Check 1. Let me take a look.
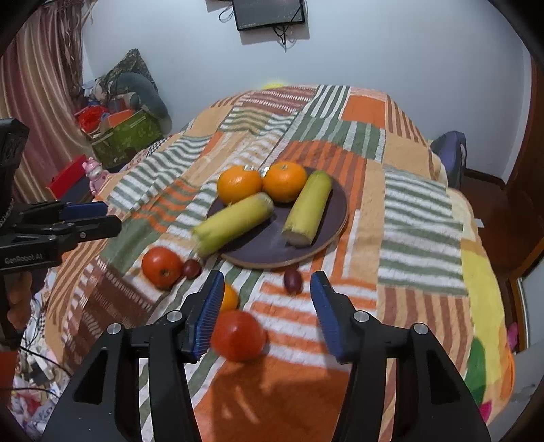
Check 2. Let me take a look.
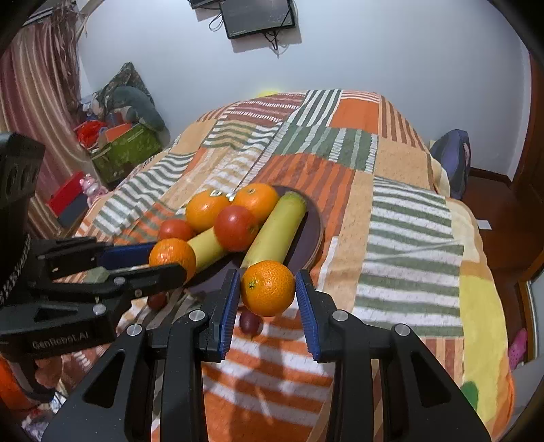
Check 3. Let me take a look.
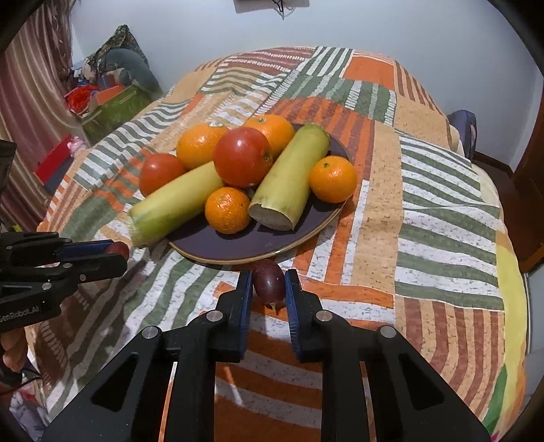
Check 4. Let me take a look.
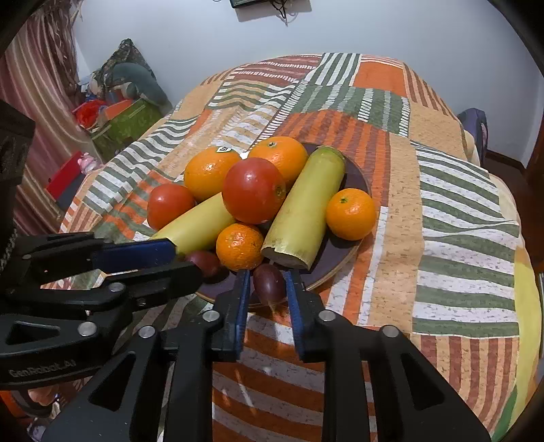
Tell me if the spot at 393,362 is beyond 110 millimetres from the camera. no
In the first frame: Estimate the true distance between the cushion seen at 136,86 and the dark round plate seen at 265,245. approximately 1603 millimetres
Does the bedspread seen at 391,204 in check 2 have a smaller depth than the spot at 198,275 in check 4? no
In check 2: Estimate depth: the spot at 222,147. approximately 451 millimetres
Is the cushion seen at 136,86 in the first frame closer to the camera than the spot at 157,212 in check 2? no
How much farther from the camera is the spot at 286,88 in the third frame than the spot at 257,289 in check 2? 223 millimetres
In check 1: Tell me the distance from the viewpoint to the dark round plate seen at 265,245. approximately 248 millimetres
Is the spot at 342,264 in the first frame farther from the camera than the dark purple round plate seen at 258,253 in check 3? yes
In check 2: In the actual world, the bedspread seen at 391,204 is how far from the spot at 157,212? approximately 382 millimetres
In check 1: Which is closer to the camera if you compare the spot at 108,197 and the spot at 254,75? the spot at 108,197
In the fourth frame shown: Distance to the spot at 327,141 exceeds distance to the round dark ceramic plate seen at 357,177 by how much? approximately 85 millimetres
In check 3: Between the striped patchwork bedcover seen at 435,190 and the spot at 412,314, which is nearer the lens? the spot at 412,314
